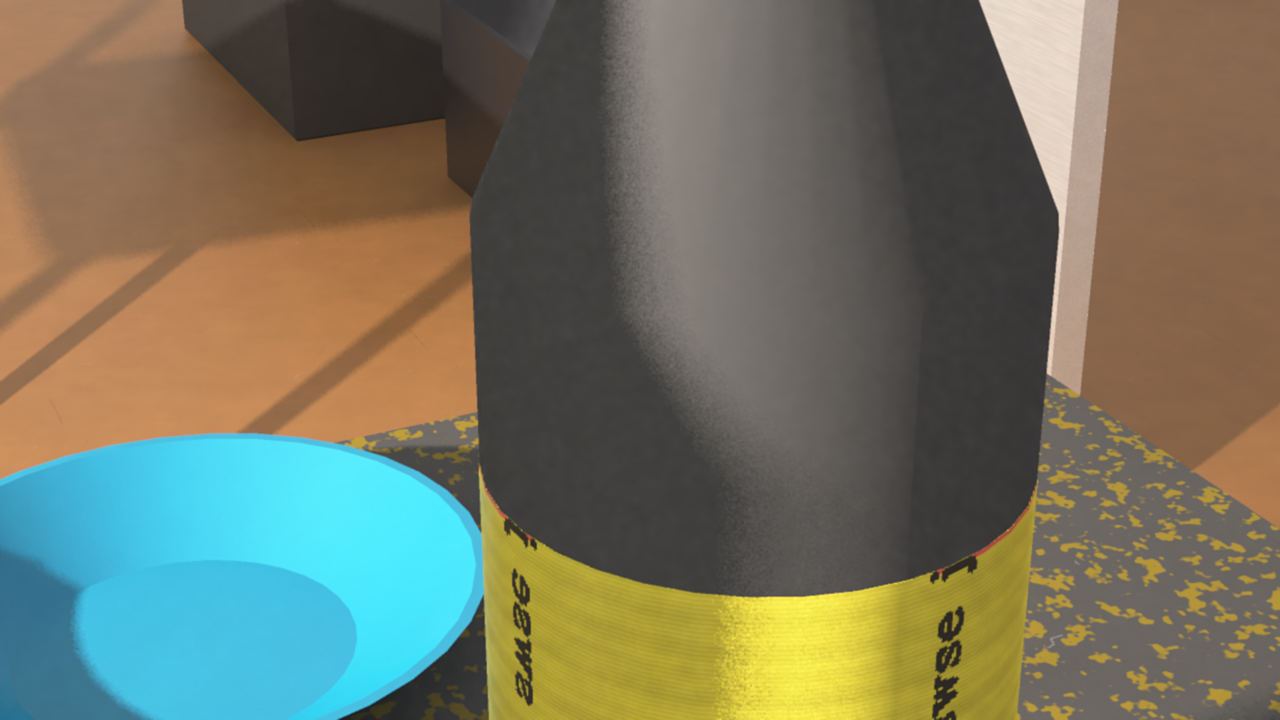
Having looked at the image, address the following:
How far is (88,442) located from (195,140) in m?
0.825

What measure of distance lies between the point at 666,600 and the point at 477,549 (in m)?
0.257

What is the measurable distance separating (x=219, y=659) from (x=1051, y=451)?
245 mm

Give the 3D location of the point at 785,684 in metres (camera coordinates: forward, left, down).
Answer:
(0.262, -0.018, 0.040)

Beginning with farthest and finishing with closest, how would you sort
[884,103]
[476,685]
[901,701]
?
[476,685]
[901,701]
[884,103]

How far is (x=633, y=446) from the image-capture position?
0.828 ft

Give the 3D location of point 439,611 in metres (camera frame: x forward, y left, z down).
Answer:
(0.499, 0.047, 0.059)

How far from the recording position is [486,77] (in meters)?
2.393

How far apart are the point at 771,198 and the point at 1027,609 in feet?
1.028

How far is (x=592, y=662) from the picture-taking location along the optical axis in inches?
10.60

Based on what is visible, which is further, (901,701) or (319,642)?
(319,642)

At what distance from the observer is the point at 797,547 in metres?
0.254

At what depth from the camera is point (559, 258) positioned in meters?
0.250

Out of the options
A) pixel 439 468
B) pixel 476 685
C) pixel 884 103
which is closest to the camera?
pixel 884 103

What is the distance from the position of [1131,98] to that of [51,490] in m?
2.472

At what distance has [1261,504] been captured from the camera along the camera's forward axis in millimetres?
1859

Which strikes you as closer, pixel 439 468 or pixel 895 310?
pixel 895 310

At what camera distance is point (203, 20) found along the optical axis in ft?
9.921

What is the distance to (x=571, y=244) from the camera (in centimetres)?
25.0

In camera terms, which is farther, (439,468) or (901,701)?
(439,468)

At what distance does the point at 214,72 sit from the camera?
9.719 ft

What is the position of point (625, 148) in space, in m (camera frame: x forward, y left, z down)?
(0.246, 0.002, -0.024)

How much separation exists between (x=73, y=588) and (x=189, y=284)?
1.803 metres
